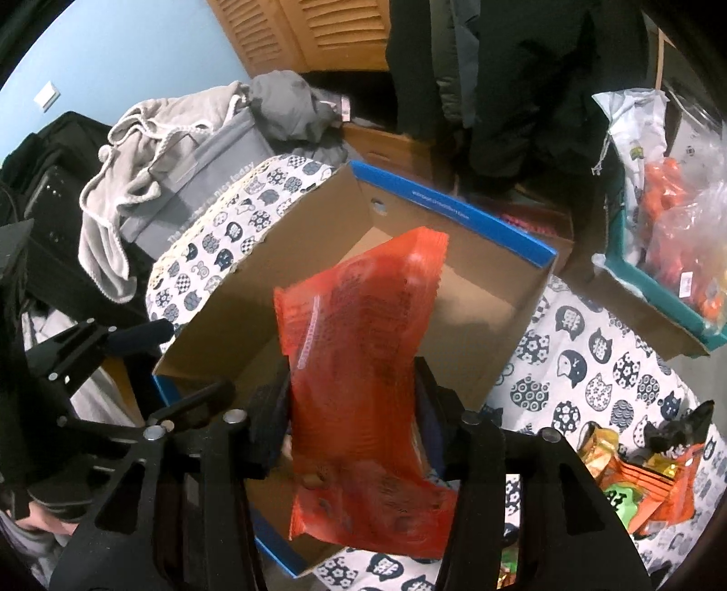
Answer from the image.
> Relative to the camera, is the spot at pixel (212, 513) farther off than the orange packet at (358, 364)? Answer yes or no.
No.
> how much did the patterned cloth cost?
Can't tell the cloth's price from a photo.
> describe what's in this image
A black gripper holds a shiny red-orange packet over an open cardboard box with blue edges, on a white cloth printed with dark cat shapes, with more packets at the right and folded clothes behind.
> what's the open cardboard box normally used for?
It's normally used for storing or shipping things.
